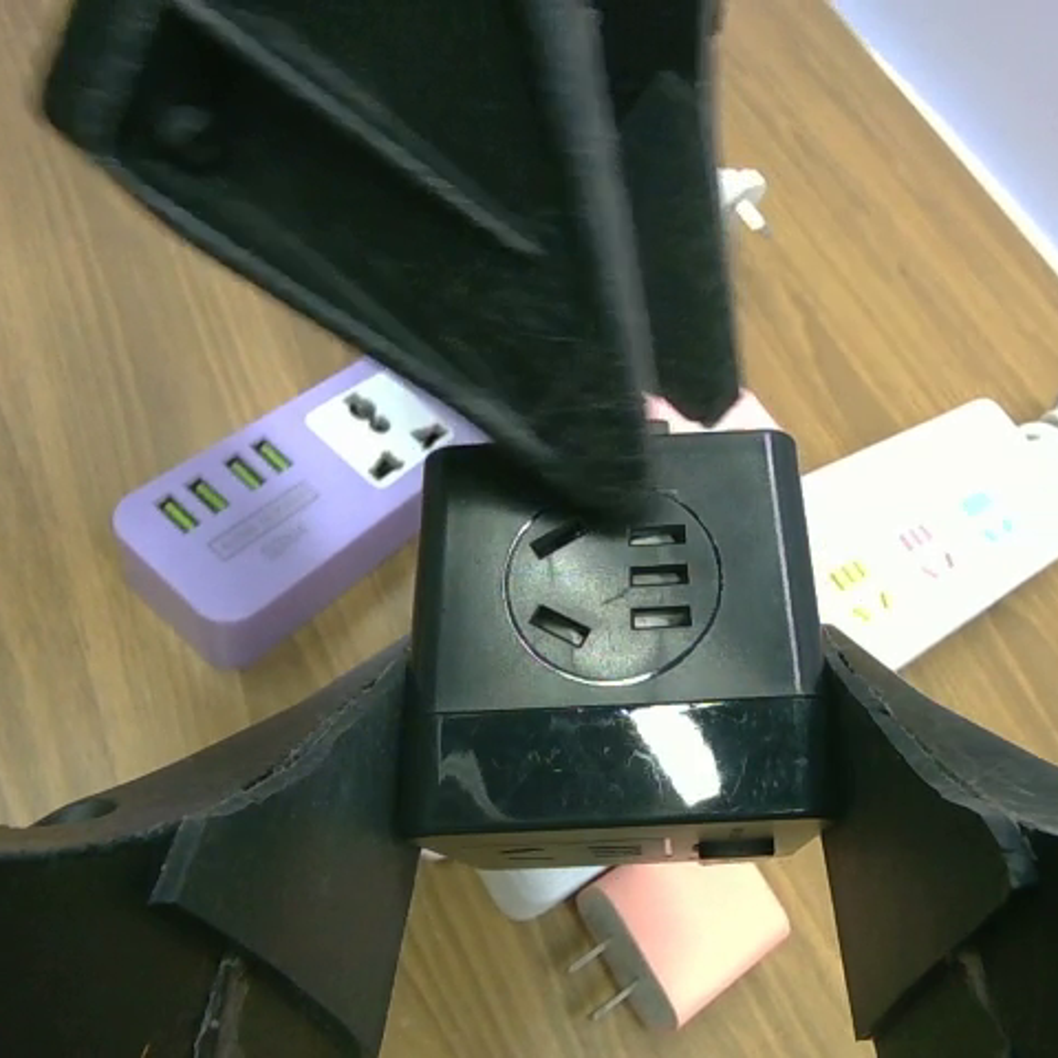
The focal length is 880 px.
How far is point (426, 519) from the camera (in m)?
0.13
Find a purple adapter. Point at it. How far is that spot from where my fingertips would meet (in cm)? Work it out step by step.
Where the fingertips would meet: at (624, 648), depth ≈ 14.9 cm
Purple adapter: at (245, 538), depth ≈ 23.8 cm
Ahead = object depth - fingertip depth = 23.8 - 14.9 = 8.9 cm
Right of the fingertips ≈ -10.7 cm
Down from the fingertips ≈ -1.8 cm
Distance = sqrt(ahead^2 + right^2 + down^2) = sqrt(8.9^2 + (-10.7)^2 + (-1.8)^2) = 14.0 cm
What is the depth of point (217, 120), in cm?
11.2
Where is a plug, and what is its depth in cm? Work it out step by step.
Position in the image: (618, 706)
Opposite edges: (411, 663), (818, 638)
Size in the image = sqrt((818 - 411)^2 + (663 - 638)^2) = 408 px
Actual size ≈ 5.6 cm
Distance from the camera = focal length * actual size / size in the image = 880 * 5.6 / 408 = 12.1 cm
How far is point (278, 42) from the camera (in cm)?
10.3
